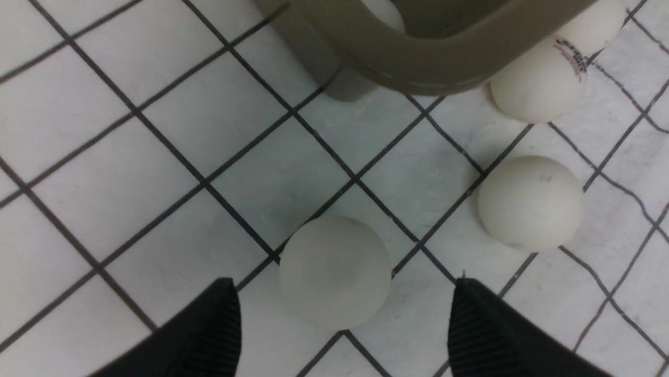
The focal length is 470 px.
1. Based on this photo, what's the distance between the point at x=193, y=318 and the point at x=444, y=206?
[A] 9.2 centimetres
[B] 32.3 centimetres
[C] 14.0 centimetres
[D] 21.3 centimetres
C
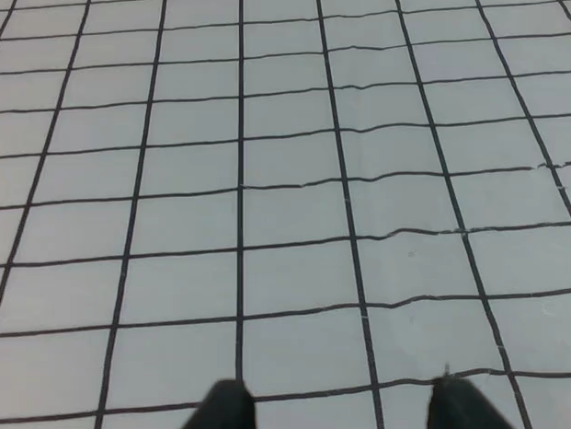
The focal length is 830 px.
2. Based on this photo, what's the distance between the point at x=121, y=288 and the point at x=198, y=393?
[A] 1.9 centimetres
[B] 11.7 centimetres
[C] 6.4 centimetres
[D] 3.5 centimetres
C
